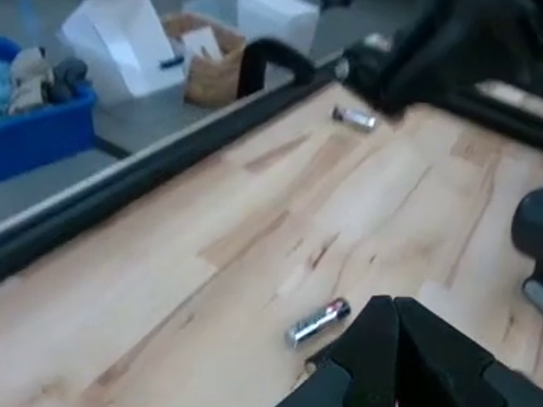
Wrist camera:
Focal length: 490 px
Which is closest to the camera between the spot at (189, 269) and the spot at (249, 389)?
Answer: the spot at (249, 389)
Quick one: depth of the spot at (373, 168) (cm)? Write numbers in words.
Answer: forty-nine centimetres
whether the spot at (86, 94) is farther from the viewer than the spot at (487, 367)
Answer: yep
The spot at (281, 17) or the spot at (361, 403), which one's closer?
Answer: the spot at (361, 403)
